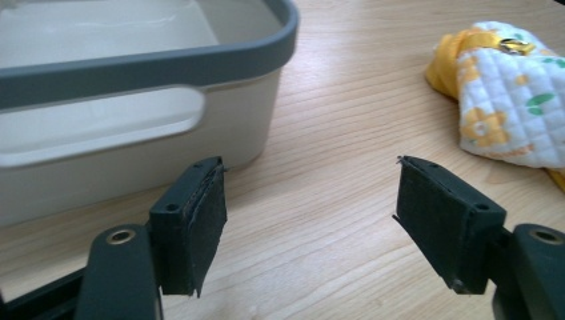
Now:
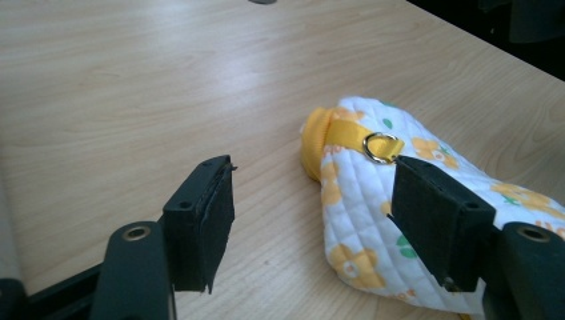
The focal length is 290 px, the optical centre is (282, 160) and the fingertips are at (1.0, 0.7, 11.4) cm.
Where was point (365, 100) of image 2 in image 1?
[498, 23]
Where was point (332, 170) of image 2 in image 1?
[470, 61]
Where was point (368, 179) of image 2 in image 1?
[505, 62]
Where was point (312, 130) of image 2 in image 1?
[445, 46]
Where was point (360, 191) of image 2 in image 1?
[498, 70]
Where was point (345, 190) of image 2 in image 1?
[484, 71]
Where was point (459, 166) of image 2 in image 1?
out of view
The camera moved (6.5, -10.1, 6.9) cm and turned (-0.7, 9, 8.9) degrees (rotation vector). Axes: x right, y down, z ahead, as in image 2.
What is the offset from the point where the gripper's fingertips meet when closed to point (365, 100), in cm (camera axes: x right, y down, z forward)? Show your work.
Same point in image 1: (498, 23)
Lens distortion: small
Without the rotation = (498, 23) rotated by (0.7, -9, -8.9) degrees = (414, 5)
Shift in y = 5 - 100 = -95 px
Pixels from centre = 5 - 160 = -155 px
Depth = (focal length * move down - pixels from centre * move ahead) / shift = (290 * (-10.1) - (-155) * 6.9) / (-95) = (-2929 - (-1069.5)) / (-95) = -1859.5 / (-95) = 19.6 cm
Right of the camera = (x - centre x) * depth / focal length = (365 - 282) * 19.6 / 290 = 5.6 cm
Down from the camera = (y - centre y) * depth / focal length = (100 - 160) * 19.6 / 290 = -4.1 cm
From the fingertips = (right, down, depth) - fingertips = (5.6, -4.1, 19.6) - (1.0, 0.7, 11.4) = (4.6, -4.8, 8.2) cm
Between the fingers? no
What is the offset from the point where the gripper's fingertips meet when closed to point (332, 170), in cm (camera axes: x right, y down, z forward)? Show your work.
Same point in image 1: (470, 61)
Lens distortion: small
Without the rotation = (470, 61) rotated by (0.7, -9, -8.9) degrees = (396, 42)
Shift in y = 42 - 170 = -128 px
Pixels from centre = 42 - 160 = -118 px
Depth = (focal length * move down - pixels from centre * move ahead) / shift = (290 * (-10.1) - (-118) * 6.9) / (-128) = (-2929 - (-814.2)) / (-128) = -2114.8 / (-128) = 16.5 cm
Right of the camera = (x - centre x) * depth / focal length = (332 - 282) * 16.5 / 290 = 2.8 cm
Down from the camera = (y - centre y) * depth / focal length = (170 - 160) * 16.5 / 290 = 0.6 cm
From the fingertips = (right, down, depth) - fingertips = (2.8, 0.6, 16.5) - (1.0, 0.7, 11.4) = (1.8, -0.1, 5.1) cm
Between the fingers? no
